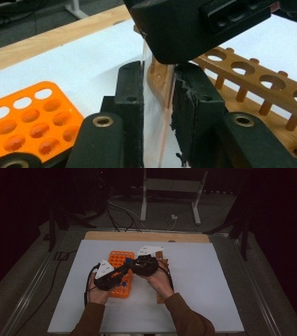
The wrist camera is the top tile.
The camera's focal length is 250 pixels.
Looking at this photo, is the surface at x=154, y=78 or the pale brown wooden rack seen at x=287, y=103 farther from where the picture was taken?
A: the pale brown wooden rack seen at x=287, y=103
B: the surface at x=154, y=78

A

Depth check: which is nearer the camera, the surface at x=51, y=25 or the surface at x=21, y=87?
A: the surface at x=21, y=87
B: the surface at x=51, y=25

A

Would you say the surface at x=199, y=108 sits under 130 mm away from the camera?
A: No
B: Yes

B

Along the viewing direction, how far away is the surface at x=3, y=18?
A: 848 mm
B: 1786 mm

B

